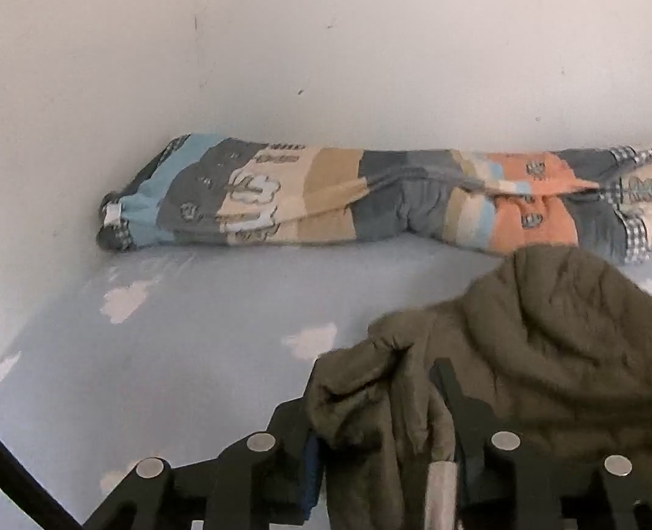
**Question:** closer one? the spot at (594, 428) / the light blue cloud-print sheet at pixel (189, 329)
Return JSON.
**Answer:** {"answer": "spot at (594, 428)"}

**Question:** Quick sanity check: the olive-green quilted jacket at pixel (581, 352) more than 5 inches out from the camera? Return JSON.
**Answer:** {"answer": true}

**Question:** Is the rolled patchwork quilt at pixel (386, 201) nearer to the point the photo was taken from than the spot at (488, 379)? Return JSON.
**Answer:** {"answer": false}

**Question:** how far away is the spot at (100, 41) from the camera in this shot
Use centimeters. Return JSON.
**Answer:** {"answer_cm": 66.4}

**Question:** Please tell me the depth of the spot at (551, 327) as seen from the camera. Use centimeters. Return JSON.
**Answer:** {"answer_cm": 32.7}

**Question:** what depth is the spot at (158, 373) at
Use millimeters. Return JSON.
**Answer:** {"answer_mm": 460}

